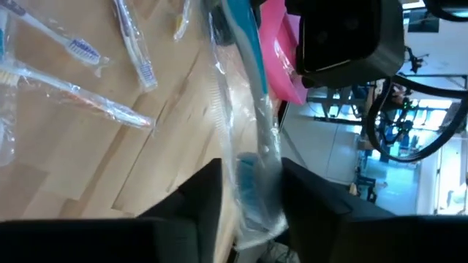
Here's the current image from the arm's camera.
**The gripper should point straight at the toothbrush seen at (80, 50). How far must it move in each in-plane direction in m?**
Move 0.158 m left and 0.047 m up to align with the toothbrush seen at (80, 50).

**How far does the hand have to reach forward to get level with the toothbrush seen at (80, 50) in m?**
Around 0.144 m forward.

